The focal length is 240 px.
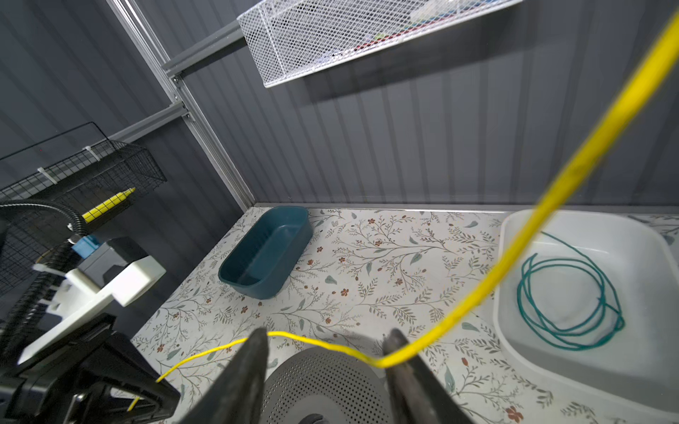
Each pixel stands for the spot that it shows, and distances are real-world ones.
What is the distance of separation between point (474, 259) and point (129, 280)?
48.8 cm

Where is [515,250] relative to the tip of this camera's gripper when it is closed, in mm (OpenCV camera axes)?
(46, -41, -38)

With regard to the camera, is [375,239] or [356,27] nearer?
[356,27]

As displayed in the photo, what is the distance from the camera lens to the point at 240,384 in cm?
6.8

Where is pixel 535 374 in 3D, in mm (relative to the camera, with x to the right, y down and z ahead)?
(222, 167, 252)

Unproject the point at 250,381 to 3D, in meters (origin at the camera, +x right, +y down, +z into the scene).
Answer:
(-0.024, 0.052, 0.076)

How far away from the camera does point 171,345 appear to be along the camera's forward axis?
0.530 m

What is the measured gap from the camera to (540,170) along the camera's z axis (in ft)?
1.470

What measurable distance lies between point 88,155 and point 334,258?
1.996ft

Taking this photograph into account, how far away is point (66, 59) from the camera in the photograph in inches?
20.89

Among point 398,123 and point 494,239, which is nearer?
point 494,239

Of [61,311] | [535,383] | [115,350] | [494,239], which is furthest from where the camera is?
[494,239]

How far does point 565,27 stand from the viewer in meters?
0.327

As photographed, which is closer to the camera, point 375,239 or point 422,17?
point 422,17

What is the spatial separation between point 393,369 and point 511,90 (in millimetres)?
480

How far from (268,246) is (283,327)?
24.5 cm

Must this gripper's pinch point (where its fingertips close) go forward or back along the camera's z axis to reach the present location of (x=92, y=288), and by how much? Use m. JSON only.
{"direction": "forward", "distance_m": 0.087}

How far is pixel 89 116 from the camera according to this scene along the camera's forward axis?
562mm

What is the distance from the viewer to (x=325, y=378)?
30.9 cm

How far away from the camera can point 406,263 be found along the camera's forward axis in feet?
1.557

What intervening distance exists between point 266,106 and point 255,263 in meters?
0.392

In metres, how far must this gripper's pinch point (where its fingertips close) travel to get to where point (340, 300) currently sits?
0.390

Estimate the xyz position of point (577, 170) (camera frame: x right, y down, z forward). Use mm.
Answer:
(43, -6, 41)

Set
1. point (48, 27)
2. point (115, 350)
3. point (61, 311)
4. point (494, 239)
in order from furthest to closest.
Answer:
point (48, 27) > point (494, 239) > point (115, 350) > point (61, 311)

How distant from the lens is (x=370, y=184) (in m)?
0.650

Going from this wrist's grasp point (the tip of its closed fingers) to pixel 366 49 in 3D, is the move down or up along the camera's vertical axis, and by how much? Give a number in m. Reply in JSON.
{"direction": "up", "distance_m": 0.255}

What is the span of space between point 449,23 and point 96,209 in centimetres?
65.3
